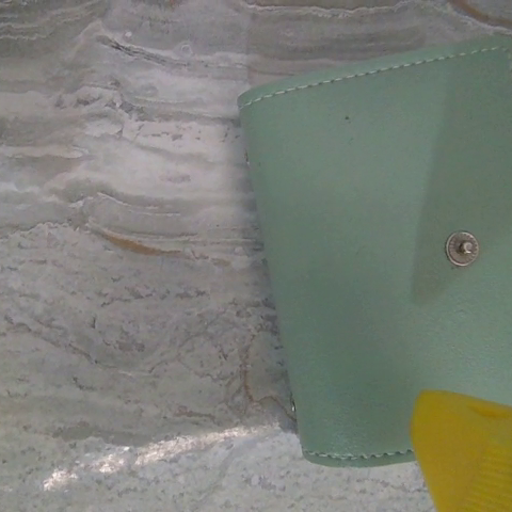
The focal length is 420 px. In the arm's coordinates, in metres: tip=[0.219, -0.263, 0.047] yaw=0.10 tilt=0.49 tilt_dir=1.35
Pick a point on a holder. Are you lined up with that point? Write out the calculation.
Holder: pixel (383, 267)
Where the gripper would land: (183, 375)
Error right in the picture ≈ 0.048 m
Error up in the picture ≈ 0.032 m
Picture right, in the arm's axes = (cos(yaw), sin(yaw)) = (cos(0.10), sin(0.10)) = (0.995, 0.100)
Picture up, in the arm's axes = (-sin(yaw), cos(yaw)) = (-0.100, 0.995)
Move = error right × picture right + error up × picture up = 0.048 × (0.995, 0.100) + 0.032 × (-0.100, 0.995) = (0.045, 0.037) m
New position = tip + move = (0.219, -0.263) + (0.045, 0.037) = (0.264, -0.226) m
Distance to move = √(0.045² + 0.037²) = 0.058 m
Lined up (within 0.02 m)? 0.058 ≥ 0.02, so no
